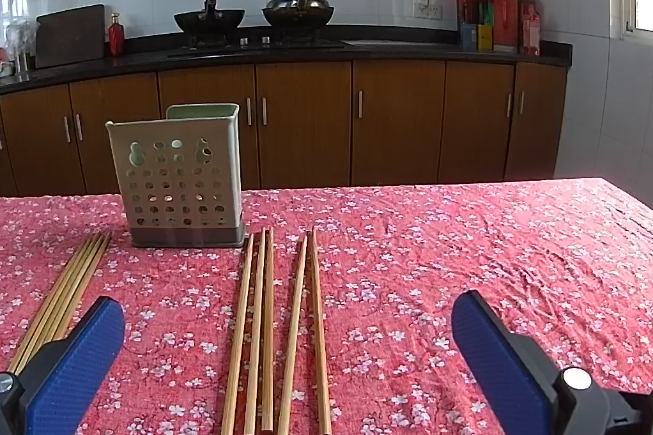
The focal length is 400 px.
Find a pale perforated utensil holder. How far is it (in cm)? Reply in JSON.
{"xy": [177, 165], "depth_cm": 37.2}
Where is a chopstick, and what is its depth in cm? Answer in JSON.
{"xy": [245, 275], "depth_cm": 35.1}
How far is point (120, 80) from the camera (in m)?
1.363
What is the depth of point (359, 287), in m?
0.340
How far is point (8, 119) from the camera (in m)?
1.342
